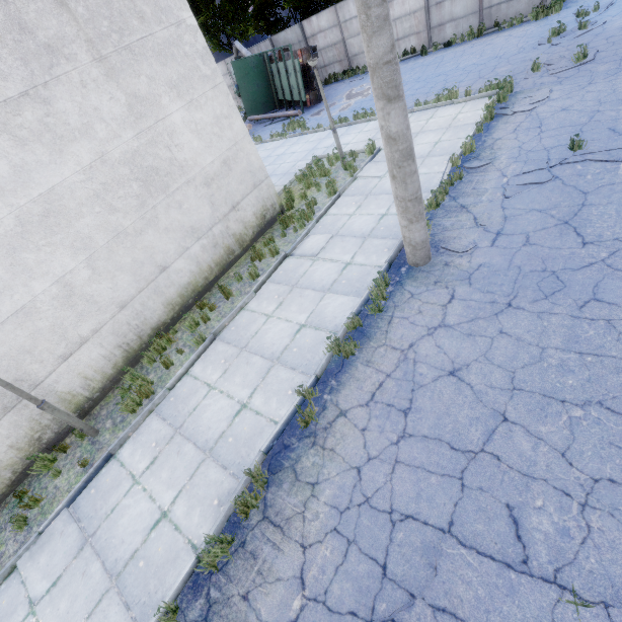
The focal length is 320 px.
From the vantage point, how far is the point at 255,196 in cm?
1000

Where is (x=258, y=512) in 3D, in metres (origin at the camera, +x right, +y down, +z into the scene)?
(-0.74, 2.83, 4.55)

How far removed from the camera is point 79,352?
23.3ft

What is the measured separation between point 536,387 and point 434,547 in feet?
7.92

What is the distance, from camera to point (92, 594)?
182 inches

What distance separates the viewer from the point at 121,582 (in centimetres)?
458

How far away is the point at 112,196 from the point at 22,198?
154 centimetres

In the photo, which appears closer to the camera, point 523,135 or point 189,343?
point 189,343

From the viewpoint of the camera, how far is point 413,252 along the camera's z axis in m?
6.57

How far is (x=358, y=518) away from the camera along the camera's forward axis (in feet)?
13.3

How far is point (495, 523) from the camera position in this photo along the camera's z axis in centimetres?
354

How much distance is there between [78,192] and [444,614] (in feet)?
28.8

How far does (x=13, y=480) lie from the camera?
21.7 feet

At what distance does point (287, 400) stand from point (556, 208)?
21.2 ft

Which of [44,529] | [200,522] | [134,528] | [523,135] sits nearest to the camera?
[200,522]

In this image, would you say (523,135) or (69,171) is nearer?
(69,171)

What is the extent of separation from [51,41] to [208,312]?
596 centimetres

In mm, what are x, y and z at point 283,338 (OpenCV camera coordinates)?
(-589, 582, 6801)

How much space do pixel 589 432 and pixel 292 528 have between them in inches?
150

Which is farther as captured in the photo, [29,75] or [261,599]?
[29,75]

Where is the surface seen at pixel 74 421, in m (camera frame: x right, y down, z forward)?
(-4.75, 2.22, 6.48)

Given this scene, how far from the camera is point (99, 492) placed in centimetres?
580

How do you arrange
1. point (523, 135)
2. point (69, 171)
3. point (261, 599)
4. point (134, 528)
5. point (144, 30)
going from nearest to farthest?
point (261, 599) < point (134, 528) < point (69, 171) < point (144, 30) < point (523, 135)
